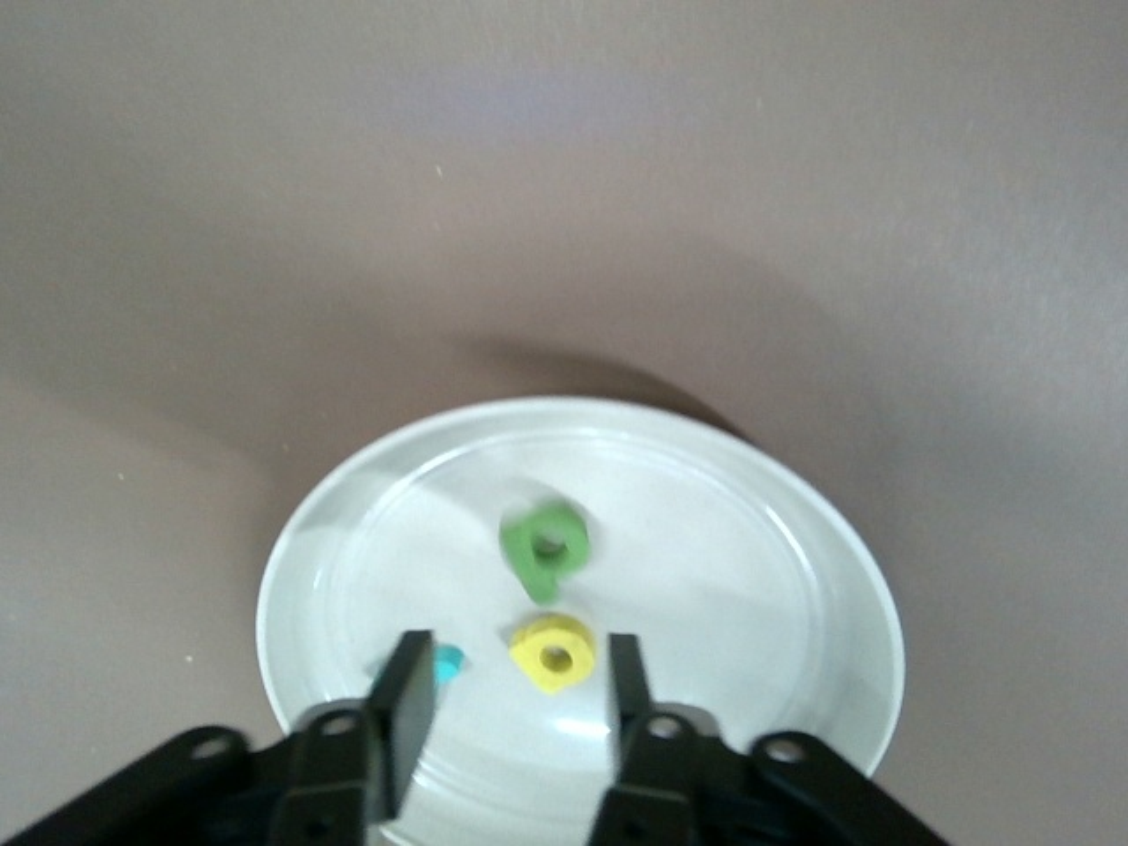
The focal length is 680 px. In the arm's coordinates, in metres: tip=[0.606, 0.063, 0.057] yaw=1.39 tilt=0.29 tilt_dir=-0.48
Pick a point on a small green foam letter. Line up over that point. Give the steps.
Small green foam letter: at (543, 545)
Going straight down, the gripper lands at: (546, 554)
Gap right in the image ≈ -0.001 m
Gap up in the image ≈ 0.001 m
Image right, in the arm's axes = (cos(yaw), sin(yaw)) = (cos(1.39), sin(1.39)) = (0.180, 0.984)
Image up, in the arm's axes = (-sin(yaw), cos(yaw)) = (-0.984, 0.180)
Move = gap right × image right + gap up × image up = -0.001 × (0.180, 0.984) + 0.001 × (-0.984, 0.180) = (-0.001, -0.001) m
Target = tip + move = (0.606, 0.063) + (-0.001, -0.001) = (0.605, 0.062) m
Length of the move = √((-0.001)² + (-0.001)²) = 0.001 m
Already lined up (within 0.02 m)? 0.001 < 0.02, so yes
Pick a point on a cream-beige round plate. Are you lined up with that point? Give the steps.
Cream-beige round plate: at (778, 531)
Going straight down, the gripper lands at: (546, 554)
Gap right in the image ≈ 0.069 m
Gap up in the image ≈ 0.013 m
Image right, in the arm's axes = (cos(yaw), sin(yaw)) = (cos(1.39), sin(1.39)) = (0.180, 0.984)
Image up, in the arm's axes = (-sin(yaw), cos(yaw)) = (-0.984, 0.180)
Move = gap right × image right + gap up × image up = 0.069 × (0.180, 0.984) + 0.013 × (-0.984, 0.180) = (0.000, 0.070) m
Target = tip + move = (0.606, 0.063) + (0.000, 0.070) = (0.606, 0.133) m
Length of the move = √(0.000² + 0.070²) = 0.070 m
Lined up (within 0.02 m)? 0.070 ≥ 0.02, so no
